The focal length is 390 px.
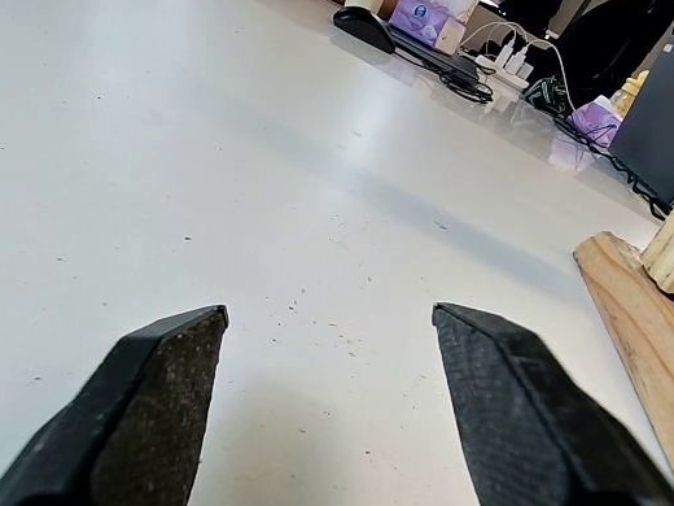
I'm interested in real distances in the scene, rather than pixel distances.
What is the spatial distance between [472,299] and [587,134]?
1042 millimetres

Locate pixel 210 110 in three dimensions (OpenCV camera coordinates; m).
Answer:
(-0.069, -0.076, 0.219)

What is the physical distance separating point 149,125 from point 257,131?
0.060 m

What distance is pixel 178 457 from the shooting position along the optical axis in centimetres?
6.8

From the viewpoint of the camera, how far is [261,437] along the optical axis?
94mm

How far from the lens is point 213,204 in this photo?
15.9 centimetres

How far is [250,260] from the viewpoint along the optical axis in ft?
0.474

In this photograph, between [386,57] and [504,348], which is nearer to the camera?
[504,348]

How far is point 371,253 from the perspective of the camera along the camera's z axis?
0.181 m

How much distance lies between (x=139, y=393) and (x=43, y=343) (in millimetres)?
54

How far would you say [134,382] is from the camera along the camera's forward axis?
2.28 inches

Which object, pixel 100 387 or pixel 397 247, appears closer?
pixel 100 387

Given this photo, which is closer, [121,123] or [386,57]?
[121,123]

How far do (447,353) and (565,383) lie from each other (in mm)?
35

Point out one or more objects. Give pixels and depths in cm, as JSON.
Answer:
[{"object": "board", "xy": [657, 344], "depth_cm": 18.9}]

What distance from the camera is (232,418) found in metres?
0.095

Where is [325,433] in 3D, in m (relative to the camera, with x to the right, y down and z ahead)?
(-0.003, 0.050, 0.103)

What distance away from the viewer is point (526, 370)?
6.3 centimetres
